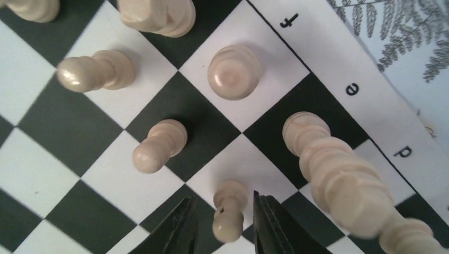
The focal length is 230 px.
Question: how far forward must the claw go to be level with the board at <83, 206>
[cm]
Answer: 1.5cm

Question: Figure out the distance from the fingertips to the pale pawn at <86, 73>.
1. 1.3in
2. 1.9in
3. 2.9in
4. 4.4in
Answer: 3. 2.9in

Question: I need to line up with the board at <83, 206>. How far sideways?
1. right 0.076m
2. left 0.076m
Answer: 2. left 0.076m

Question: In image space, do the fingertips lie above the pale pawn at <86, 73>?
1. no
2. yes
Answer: 1. no

